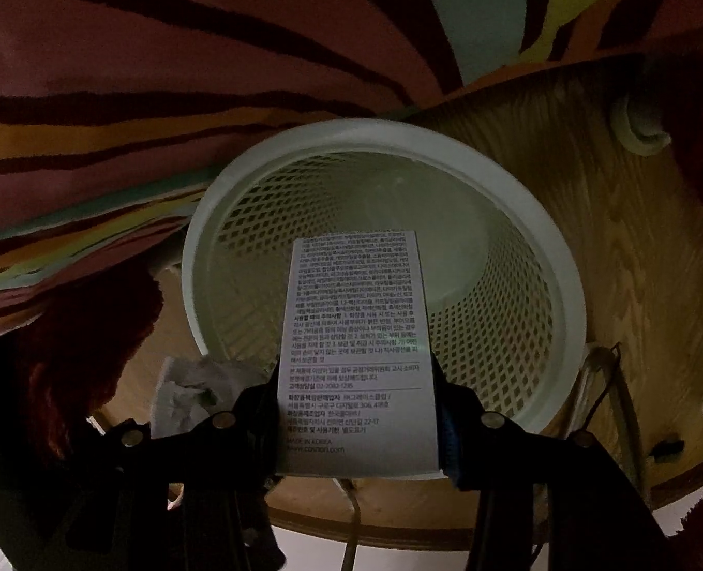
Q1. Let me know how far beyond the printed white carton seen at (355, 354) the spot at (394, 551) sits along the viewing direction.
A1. 54.1 cm

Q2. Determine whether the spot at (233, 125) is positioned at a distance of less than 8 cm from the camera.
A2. No

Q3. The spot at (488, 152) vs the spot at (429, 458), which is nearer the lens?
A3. The spot at (429, 458)

